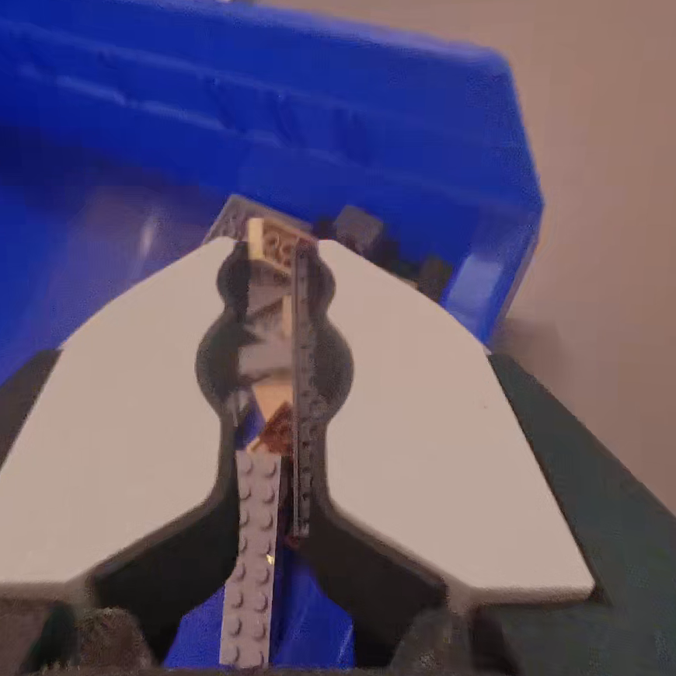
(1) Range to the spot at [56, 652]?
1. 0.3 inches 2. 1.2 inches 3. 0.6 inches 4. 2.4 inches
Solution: 4
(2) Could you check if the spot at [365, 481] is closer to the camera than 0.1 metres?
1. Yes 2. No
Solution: 1
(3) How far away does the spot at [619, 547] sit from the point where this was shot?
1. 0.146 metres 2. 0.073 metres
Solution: 2
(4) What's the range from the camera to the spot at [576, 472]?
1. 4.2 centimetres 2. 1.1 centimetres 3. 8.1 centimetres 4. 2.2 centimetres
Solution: 3
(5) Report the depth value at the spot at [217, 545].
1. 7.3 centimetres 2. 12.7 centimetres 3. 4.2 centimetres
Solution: 1
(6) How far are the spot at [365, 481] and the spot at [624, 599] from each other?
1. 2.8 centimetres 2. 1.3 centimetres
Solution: 1
